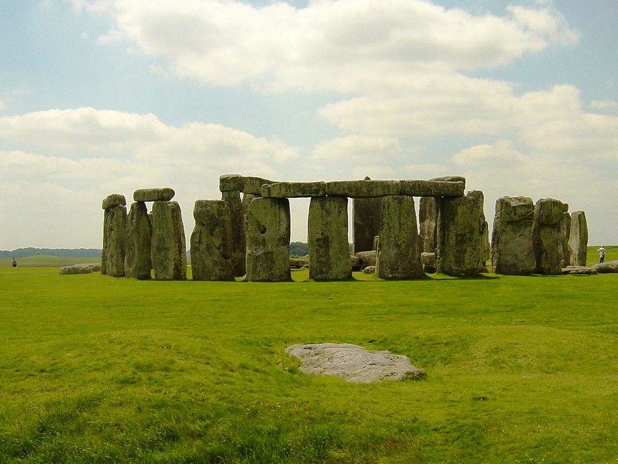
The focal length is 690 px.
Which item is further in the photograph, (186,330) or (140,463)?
(186,330)

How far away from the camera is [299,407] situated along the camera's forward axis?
1145 cm

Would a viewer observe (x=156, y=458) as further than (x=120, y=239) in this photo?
No

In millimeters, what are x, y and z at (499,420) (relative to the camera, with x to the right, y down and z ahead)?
(3006, 2972, 10758)

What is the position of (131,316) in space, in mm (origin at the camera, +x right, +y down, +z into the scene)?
(-5307, 2529, 20621)

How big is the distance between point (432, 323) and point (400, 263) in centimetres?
972

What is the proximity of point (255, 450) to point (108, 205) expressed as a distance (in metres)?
28.9

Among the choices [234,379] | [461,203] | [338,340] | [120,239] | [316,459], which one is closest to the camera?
[316,459]

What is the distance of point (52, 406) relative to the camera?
11.2 m

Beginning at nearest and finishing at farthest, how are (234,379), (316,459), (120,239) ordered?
(316,459), (234,379), (120,239)

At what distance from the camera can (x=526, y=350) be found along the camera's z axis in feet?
51.1

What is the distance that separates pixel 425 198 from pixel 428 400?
91.1 ft

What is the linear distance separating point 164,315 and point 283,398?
987 cm

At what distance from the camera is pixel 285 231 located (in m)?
30.1

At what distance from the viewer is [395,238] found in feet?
94.7

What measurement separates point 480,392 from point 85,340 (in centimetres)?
812

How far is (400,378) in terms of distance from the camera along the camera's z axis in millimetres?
13285

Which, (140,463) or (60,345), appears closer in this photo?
(140,463)

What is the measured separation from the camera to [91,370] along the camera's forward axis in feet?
41.3

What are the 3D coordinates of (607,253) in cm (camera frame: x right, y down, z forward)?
(2776, 196, 6292)

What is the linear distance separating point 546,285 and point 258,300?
10532 mm

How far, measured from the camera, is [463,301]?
22417mm

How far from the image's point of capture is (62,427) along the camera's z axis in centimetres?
1086
